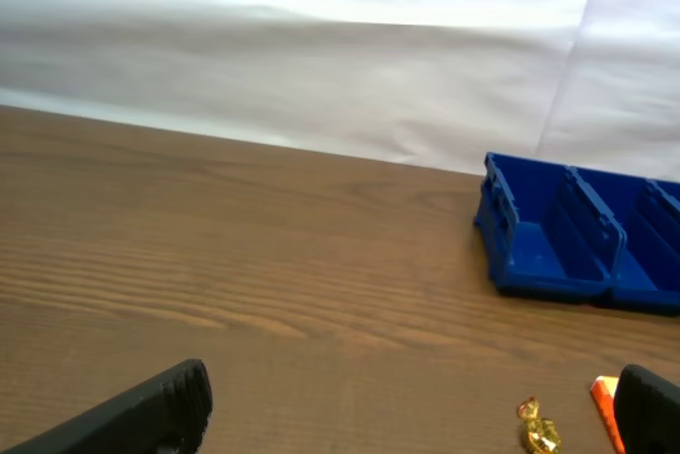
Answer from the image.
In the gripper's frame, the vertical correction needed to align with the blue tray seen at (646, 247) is 14 cm down.
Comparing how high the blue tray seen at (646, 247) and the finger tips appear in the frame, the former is higher.
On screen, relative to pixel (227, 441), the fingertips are higher.
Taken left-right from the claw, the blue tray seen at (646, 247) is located 24 cm right.
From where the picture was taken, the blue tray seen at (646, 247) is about 45 cm away.
